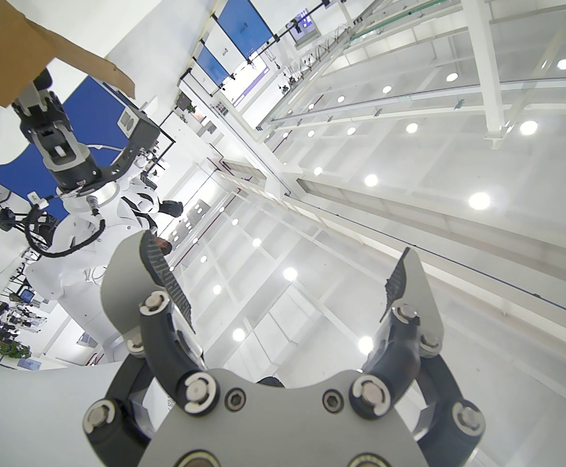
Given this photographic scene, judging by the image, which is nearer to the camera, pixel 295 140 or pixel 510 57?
pixel 510 57

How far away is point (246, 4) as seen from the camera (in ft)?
11.827

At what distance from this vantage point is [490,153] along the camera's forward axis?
11.136ft

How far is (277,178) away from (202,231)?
11.844 feet

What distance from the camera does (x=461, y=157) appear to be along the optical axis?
373.5cm

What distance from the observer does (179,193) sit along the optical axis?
8.088 m

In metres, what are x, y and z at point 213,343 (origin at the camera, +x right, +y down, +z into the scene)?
(-1.761, 2.783, 5.683)

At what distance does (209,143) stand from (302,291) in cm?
612.9

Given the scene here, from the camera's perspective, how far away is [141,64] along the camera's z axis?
128.92 inches

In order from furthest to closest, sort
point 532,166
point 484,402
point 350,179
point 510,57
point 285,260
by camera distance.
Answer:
point 285,260
point 350,179
point 510,57
point 532,166
point 484,402

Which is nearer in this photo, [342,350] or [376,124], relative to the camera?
[342,350]

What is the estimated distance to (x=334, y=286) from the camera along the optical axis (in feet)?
16.668

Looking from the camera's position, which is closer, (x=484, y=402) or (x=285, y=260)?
(x=484, y=402)

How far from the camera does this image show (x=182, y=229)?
8.577m

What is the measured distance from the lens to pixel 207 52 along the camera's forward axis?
503.7cm

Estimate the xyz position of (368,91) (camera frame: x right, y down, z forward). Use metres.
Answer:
(2.271, -3.749, 6.054)

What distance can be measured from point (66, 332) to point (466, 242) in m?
10.660

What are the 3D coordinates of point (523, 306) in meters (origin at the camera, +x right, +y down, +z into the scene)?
(2.732, 0.820, 2.392)

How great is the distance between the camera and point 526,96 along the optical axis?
2.808 m

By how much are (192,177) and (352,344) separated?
23.900ft

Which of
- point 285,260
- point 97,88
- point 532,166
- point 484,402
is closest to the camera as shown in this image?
point 97,88

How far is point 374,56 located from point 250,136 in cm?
398.3

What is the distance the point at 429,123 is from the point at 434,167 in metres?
1.130
